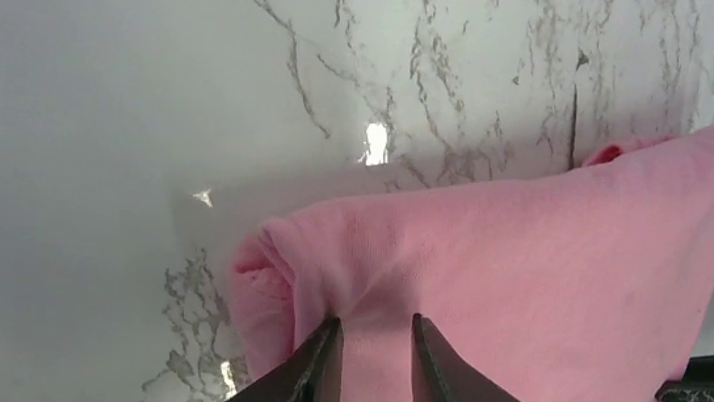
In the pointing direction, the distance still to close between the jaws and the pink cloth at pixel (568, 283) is 3.8 cm.
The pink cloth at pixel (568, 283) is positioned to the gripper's right.
